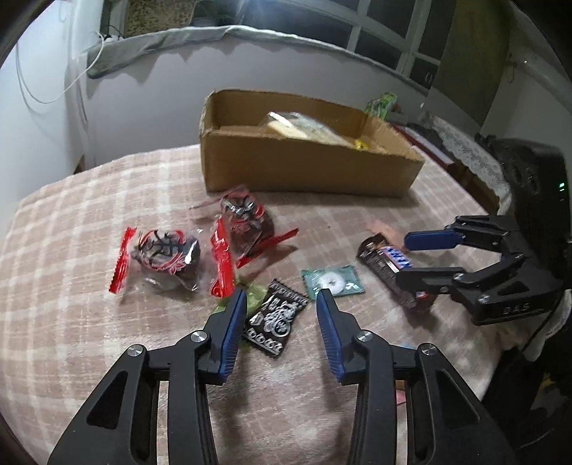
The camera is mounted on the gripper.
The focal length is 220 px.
[request] Please determine how far apart the point at <132, 99> and the black-and-white patterned sachet seen at <275, 322> are.
a: 68.0 centimetres
b: 36.9 centimetres
[reply] a
[request] how far is the point at <324, 364> from the point at <246, 152> in real life
a: 16.9 centimetres
b: 34.7 centimetres
[reply] a
[request] Along the viewing direction, how far away is the black-and-white patterned sachet seen at <275, 322>?
a: 23.6 centimetres
b: 44.2 centimetres
c: 6.7 centimetres
d: 12.6 centimetres
[reply] d
[request] The point at <132, 99> is how far from the camera?
a: 42.2 centimetres
b: 64.4 centimetres
[reply] a
[request] Work out whether the point at <280, 311> or the point at <335, 150> is the more distant one.
a: the point at <280, 311>
b: the point at <335, 150>
[reply] b
